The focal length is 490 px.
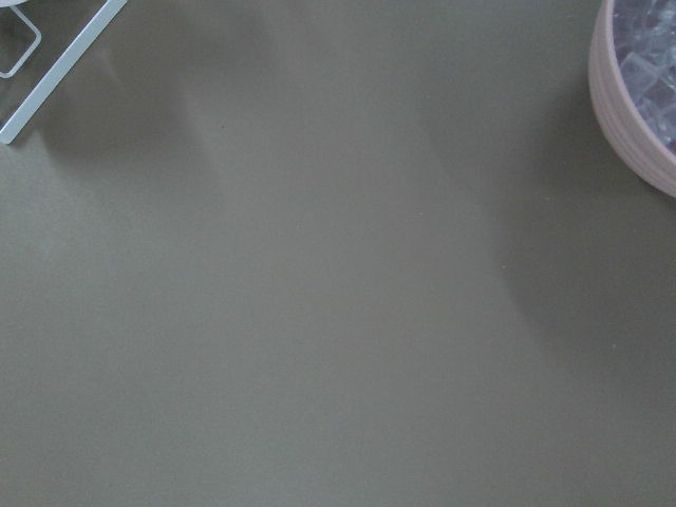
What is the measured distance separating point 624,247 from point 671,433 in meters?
0.129

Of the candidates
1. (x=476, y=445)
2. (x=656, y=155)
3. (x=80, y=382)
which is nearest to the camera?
(x=656, y=155)

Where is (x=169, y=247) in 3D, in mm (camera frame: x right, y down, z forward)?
(-126, -6, 365)

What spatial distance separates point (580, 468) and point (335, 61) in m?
0.337

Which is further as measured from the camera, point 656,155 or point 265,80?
point 265,80

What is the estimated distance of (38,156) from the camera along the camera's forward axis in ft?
1.243

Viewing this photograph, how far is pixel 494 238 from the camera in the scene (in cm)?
35.0

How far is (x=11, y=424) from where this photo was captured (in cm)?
36.2

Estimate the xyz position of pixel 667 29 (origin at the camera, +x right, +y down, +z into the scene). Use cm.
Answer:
(19.8, -13.7, 29.4)

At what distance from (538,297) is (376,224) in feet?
0.408

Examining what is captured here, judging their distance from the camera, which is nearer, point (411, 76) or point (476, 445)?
point (476, 445)

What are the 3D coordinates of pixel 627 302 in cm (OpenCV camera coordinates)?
(20.0, 3.2, 34.0)

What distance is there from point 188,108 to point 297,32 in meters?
0.101

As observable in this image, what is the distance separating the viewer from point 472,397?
13.42 inches

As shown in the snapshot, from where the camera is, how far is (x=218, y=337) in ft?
1.171

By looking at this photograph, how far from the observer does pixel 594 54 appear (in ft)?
0.960

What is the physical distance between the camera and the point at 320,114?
367mm

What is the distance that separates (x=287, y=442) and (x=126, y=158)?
24.2 centimetres

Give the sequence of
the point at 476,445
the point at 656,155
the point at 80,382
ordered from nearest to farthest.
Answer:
the point at 656,155, the point at 476,445, the point at 80,382

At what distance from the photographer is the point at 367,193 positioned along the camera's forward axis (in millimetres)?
359

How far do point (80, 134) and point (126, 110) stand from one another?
40mm

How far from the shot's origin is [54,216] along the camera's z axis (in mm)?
374

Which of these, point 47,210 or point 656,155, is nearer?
point 656,155
